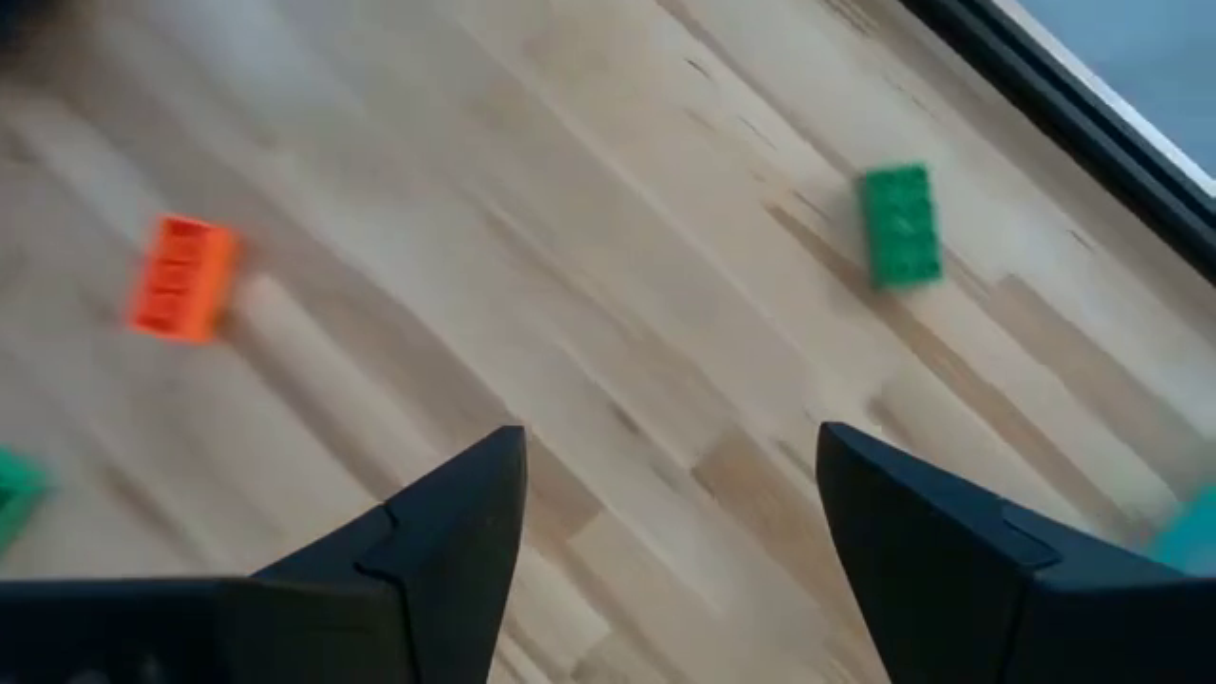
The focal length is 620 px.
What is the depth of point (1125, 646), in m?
0.05
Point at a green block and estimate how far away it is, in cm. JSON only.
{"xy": [897, 196], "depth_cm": 32.1}
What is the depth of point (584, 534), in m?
0.34
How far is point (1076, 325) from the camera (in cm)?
33.7
